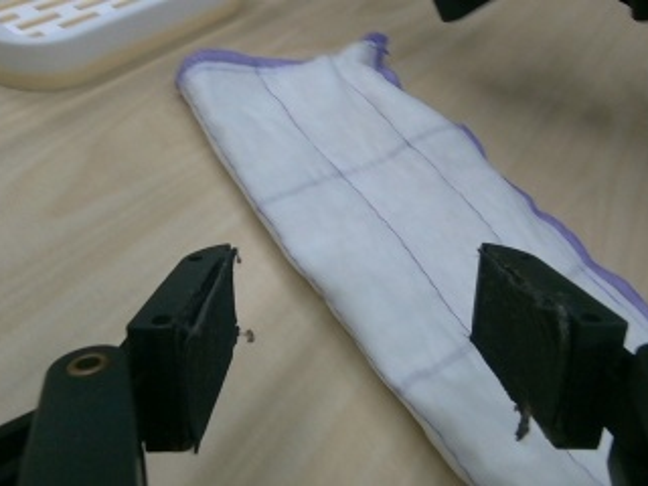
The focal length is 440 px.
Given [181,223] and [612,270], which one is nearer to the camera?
[181,223]

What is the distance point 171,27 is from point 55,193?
0.388 feet

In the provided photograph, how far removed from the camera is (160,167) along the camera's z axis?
0.196 metres

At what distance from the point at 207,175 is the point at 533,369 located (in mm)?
161

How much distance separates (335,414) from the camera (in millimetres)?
153

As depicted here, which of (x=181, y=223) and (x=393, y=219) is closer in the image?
(x=181, y=223)

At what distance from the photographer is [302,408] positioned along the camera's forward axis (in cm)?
15.2

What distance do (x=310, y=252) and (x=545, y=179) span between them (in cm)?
15.6

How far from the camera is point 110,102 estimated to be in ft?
0.694

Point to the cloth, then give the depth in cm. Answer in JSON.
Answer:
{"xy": [420, 233], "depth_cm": 20.4}

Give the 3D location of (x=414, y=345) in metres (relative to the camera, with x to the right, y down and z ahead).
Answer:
(0.034, 0.038, 0.165)

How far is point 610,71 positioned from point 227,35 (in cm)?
30.1

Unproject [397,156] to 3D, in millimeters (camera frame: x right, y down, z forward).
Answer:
(39, -46, 233)

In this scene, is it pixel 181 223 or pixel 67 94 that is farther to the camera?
pixel 67 94

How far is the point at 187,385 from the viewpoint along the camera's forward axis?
6.8 centimetres

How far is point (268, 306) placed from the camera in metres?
0.170

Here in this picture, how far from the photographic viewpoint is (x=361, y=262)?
0.611 ft

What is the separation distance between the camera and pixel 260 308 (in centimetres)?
16.9
